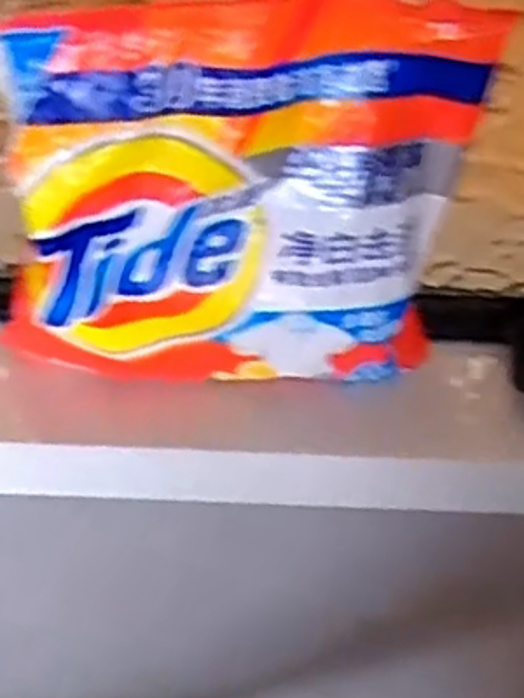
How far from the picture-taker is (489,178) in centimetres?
43.4

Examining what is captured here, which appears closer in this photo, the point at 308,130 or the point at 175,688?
the point at 308,130

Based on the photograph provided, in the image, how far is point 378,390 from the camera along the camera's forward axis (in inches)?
17.90

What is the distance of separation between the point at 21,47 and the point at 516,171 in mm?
216

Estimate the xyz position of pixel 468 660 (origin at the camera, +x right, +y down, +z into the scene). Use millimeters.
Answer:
(120, 181, 594)

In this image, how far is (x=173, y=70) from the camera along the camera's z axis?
344 mm

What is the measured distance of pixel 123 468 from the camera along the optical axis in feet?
1.44

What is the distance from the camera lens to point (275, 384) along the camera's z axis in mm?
445

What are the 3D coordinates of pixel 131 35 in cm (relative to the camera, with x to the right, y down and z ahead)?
(-4.5, -10.9, 33.6)

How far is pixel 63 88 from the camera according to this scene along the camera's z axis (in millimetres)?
345

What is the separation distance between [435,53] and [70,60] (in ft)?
0.43

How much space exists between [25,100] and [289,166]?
10.3 centimetres

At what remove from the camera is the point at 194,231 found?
0.39m

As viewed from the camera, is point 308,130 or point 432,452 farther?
point 432,452

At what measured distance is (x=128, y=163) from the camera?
1.184 ft

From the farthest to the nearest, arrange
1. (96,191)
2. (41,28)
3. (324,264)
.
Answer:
(324,264) → (96,191) → (41,28)

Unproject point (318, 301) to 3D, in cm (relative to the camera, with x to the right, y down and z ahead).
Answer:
(2.4, -2.0, 41.3)

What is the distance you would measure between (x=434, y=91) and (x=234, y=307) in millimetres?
119

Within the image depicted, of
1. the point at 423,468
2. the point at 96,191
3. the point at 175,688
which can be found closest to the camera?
the point at 96,191

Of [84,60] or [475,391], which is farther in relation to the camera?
[475,391]

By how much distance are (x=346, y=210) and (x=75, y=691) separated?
391 millimetres

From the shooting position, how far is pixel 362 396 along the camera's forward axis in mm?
451
